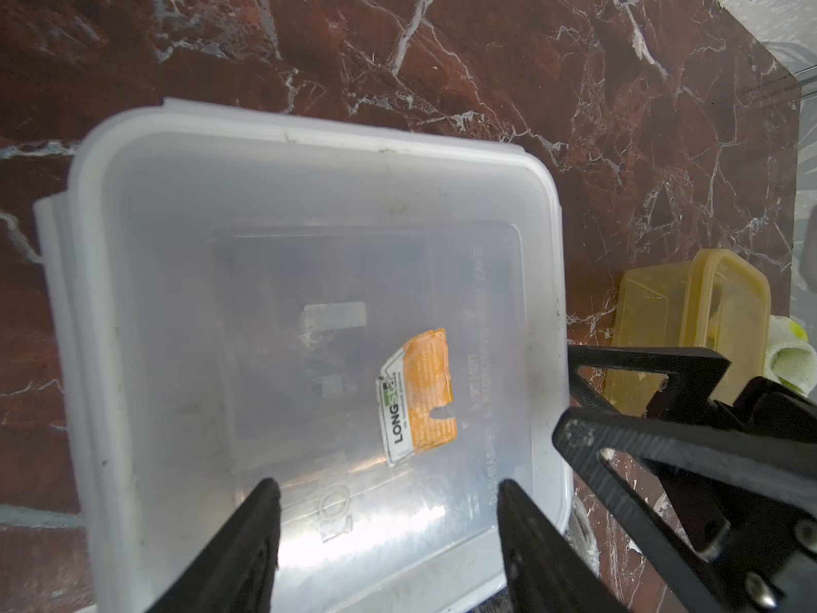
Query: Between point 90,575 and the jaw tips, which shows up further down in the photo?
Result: Point 90,575.
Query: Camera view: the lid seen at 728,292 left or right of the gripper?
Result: Right.
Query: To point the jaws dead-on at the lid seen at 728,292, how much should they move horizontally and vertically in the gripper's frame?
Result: Right: 280 millimeters, then down: 32 millimeters.
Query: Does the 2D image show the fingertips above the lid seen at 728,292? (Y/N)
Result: N.
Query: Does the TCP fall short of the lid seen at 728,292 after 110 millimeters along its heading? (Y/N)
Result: Y.
